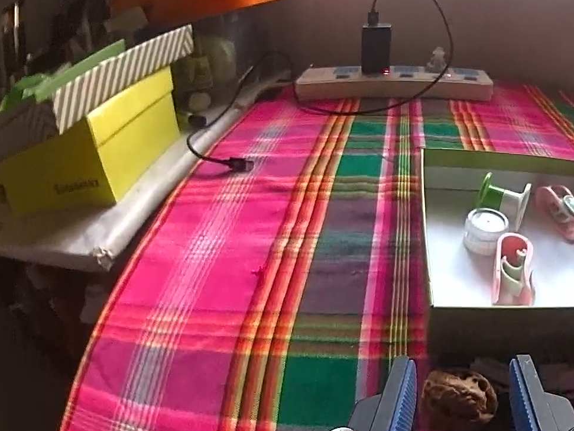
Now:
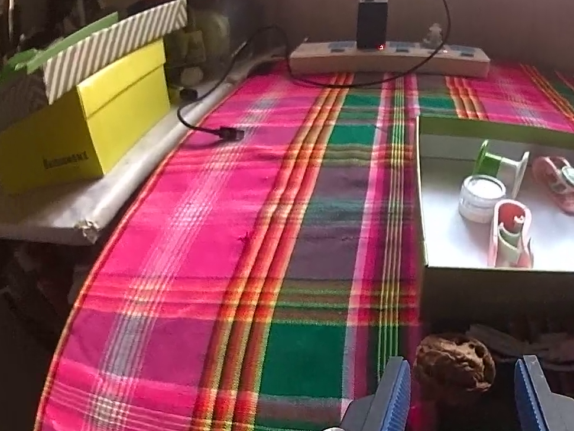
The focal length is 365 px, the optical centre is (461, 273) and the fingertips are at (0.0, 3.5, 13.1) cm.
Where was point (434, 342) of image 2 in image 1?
[440, 377]
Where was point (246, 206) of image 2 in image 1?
[258, 240]
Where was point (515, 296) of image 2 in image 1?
[517, 330]
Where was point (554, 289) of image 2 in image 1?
[555, 323]
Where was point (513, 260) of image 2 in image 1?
[516, 293]
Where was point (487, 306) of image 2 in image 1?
[491, 340]
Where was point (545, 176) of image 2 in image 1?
[548, 205]
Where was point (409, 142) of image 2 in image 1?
[415, 173]
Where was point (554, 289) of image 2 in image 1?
[555, 322]
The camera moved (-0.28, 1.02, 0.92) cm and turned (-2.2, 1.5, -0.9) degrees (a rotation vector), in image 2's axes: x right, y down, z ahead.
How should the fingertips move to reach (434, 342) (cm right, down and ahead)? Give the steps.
Same point in image 1: (440, 377)
Lens distortion: too large to triangulate
Estimated depth ~ 13.4 cm
Right of the camera = (x - centre x) * depth / focal length = (434 - 461) * 13.4 / 365 = -1.0 cm
Down from the camera = (y - centre y) * depth / focal length = (342 - 273) * 13.4 / 365 = 2.5 cm
Offset = (right, down, depth) - fingertips = (-1.0, 2.5, 13.4) - (0.0, 3.5, 13.1) = (-1.0, -1.0, 0.3) cm
Is that point where the fingertips would close? maybe
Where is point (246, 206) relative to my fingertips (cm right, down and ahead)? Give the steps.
Same point in image 1: (258, 240)
Lens distortion: too large to triangulate
Estimated depth ~ 20.2 cm
Right of the camera ~ -13.7 cm
Down from the camera ~ -4.2 cm
Offset = (right, down, depth) - fingertips = (-13.7, -4.2, 20.2) - (0.0, 3.5, 13.1) = (-13.7, -7.7, 7.1) cm
Is that point where the fingertips would close? no
